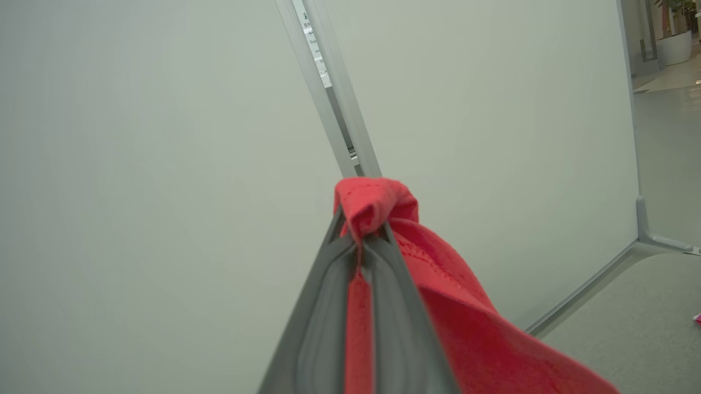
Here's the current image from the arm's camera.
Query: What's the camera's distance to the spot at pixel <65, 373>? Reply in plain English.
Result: It's about 432 mm away.
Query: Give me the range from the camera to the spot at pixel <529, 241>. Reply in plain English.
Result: 700 mm or so.
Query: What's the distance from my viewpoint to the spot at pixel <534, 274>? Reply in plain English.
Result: Estimated at 723 mm.
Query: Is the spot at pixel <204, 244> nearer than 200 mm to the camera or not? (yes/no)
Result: no
